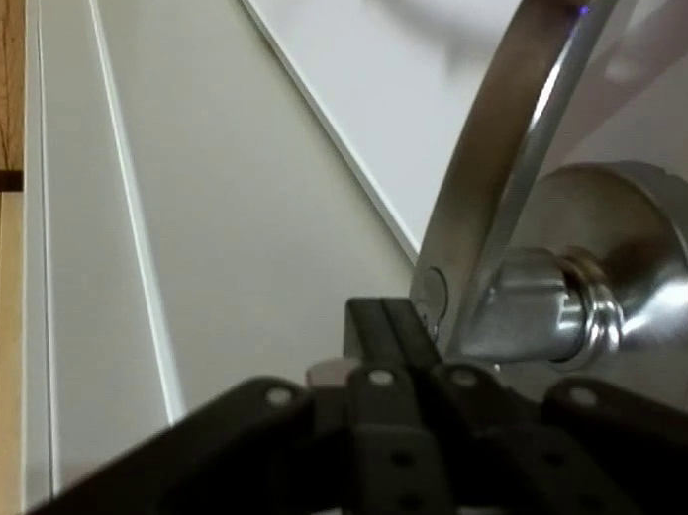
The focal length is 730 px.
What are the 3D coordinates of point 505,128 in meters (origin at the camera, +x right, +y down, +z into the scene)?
(0.036, -0.030, 0.175)

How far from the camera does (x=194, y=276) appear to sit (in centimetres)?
29.4

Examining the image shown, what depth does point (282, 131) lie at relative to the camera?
41.8 cm

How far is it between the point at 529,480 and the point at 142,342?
0.20 meters

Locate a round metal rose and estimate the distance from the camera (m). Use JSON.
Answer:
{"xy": [666, 235], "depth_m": 0.197}

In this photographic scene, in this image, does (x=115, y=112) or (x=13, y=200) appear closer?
(x=115, y=112)

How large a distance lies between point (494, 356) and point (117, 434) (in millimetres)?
121

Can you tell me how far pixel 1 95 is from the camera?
42.07 inches

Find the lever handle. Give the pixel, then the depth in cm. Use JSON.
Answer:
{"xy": [513, 108], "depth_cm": 17.3}

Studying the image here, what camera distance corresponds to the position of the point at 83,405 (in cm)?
23.6

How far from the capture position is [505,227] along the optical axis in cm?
18.2

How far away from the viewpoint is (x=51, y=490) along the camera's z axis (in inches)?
8.39

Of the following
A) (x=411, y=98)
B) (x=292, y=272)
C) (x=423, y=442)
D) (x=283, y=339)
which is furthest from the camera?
(x=411, y=98)

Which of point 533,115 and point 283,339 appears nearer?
point 533,115

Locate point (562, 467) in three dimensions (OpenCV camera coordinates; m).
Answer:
(0.028, 0.028, 0.100)

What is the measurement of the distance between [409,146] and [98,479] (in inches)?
10.66

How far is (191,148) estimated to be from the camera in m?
0.38

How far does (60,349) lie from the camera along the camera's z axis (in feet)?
0.84

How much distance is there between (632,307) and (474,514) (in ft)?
0.40
